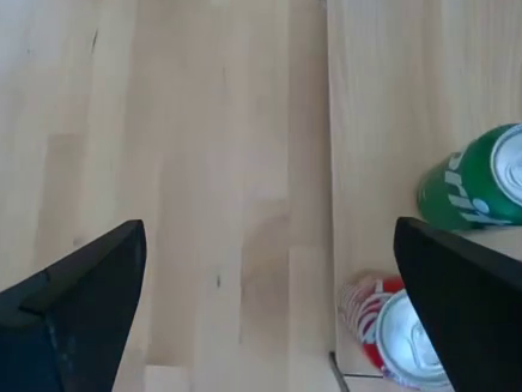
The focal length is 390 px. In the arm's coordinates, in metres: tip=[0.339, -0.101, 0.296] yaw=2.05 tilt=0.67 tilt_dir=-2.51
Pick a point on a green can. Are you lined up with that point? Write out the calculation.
Green can: pixel (519, 178)
Going straight down, the gripper lands at: (274, 281)
Gap right in the picture ≈ 0.148 m
Gap up in the picture ≈ 0.052 m
Picture right, in the arm's axes = (cos(yaw), sin(yaw)) = (cos(2.05), sin(2.05)) = (-0.461, 0.887)
Picture up, in the arm's axes = (-sin(yaw), cos(yaw)) = (-0.887, -0.461)
Move = gap right × picture right + gap up × picture up = 0.148 × (-0.461, 0.887) + 0.052 × (-0.887, -0.461) = (-0.114, 0.107) m
Goal = tip + move = (0.339, -0.101) + (-0.114, 0.107) = (0.225, 0.006) m
Distance to move = √((-0.114)² + 0.107²) = 0.156 m
Lined up (within 0.02 m)? 0.156 ≥ 0.02, so no
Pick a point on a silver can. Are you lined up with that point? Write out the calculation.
Silver can: pixel (406, 350)
Going straight down, the gripper lands at: (274, 281)
Gap right in the picture ≈ 0.074 m
Gap up in the picture ≈ -0.044 m
Picture right, in the arm's axes = (cos(yaw), sin(yaw)) = (cos(2.05), sin(2.05)) = (-0.461, 0.887)
Picture up, in the arm's axes = (-sin(yaw), cos(yaw)) = (-0.887, -0.461)
Move = gap right × picture right + gap up × picture up = 0.074 × (-0.461, 0.887) + (-0.044) × (-0.887, -0.461) = (0.005, 0.086) m
Goal = tip + move = (0.339, -0.101) + (0.005, 0.086) = (0.344, -0.015) m
Distance to move = √(0.005² + 0.086²) = 0.086 m
Lined up (within 0.02 m)? 0.086 ≥ 0.02, so no
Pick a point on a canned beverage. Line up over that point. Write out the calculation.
Canned beverage: pixel (377, 313)
Going straight down, the gripper lands at: (274, 281)
Gap right in the picture ≈ 0.061 m
Gap up in the picture ≈ -0.024 m
Picture right, in the arm's axes = (cos(yaw), sin(yaw)) = (cos(2.05), sin(2.05)) = (-0.461, 0.887)
Picture up, in the arm's axes = (-sin(yaw), cos(yaw)) = (-0.887, -0.461)
Move = gap right × picture right + gap up × picture up = 0.061 × (-0.461, 0.887) + (-0.024) × (-0.887, -0.461) = (-0.007, 0.065) m
Goal = tip + move = (0.339, -0.101) + (-0.007, 0.065) = (0.332, -0.036) m
Distance to move = √((-0.007)² + 0.065²) = 0.065 m
Already lined up (within 0.02 m)? 0.065 ≥ 0.02, so no
